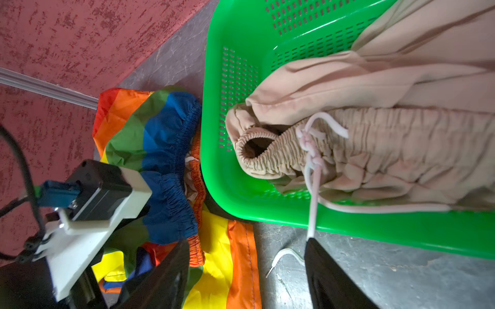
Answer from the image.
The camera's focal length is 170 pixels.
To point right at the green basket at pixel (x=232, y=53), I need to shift 1.2 cm left and 9.1 cm up.
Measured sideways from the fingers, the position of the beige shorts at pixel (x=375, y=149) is 9.2 cm right.
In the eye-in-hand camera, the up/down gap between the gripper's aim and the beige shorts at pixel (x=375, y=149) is 3.4 cm up.
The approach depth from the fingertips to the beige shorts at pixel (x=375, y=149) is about 4.4 cm.
